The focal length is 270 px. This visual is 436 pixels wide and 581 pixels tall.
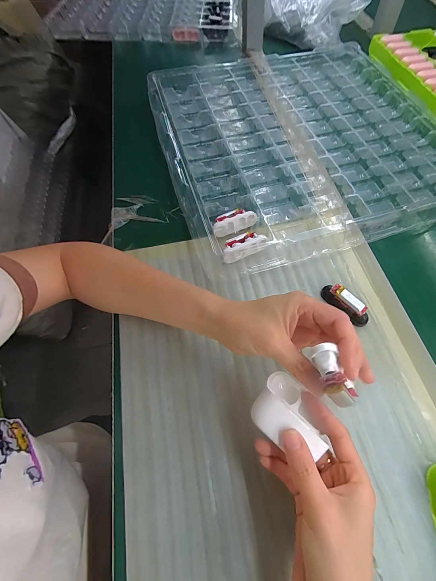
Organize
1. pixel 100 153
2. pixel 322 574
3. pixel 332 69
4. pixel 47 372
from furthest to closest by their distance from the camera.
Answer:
1. pixel 100 153
2. pixel 47 372
3. pixel 332 69
4. pixel 322 574

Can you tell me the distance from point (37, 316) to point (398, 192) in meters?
1.177

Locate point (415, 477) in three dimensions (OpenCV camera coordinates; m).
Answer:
(0.182, 0.170, 0.230)

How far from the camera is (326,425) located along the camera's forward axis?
213 mm

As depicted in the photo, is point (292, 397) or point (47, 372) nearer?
point (292, 397)

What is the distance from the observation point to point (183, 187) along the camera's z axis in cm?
38.4

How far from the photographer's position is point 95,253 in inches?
12.36

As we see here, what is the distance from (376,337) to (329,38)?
2.304 feet

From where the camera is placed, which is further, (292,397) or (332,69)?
(332,69)

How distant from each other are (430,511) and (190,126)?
0.604 metres

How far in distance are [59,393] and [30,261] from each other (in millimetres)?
1070

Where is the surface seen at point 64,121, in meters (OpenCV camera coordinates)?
(-0.677, -0.773, 1.309)

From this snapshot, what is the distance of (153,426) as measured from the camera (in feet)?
0.899

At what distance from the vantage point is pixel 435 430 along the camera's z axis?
0.243m

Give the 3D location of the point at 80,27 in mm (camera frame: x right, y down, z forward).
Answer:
(-309, -614, 660)

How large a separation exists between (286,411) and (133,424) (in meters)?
0.156

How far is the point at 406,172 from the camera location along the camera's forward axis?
40.8 centimetres

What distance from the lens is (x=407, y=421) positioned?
0.248 metres

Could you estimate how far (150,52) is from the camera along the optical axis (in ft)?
2.199

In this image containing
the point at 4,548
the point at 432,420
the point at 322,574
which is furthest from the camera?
the point at 432,420

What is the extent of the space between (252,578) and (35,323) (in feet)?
3.682

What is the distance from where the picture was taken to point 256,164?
0.436m

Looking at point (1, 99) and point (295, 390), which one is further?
point (1, 99)
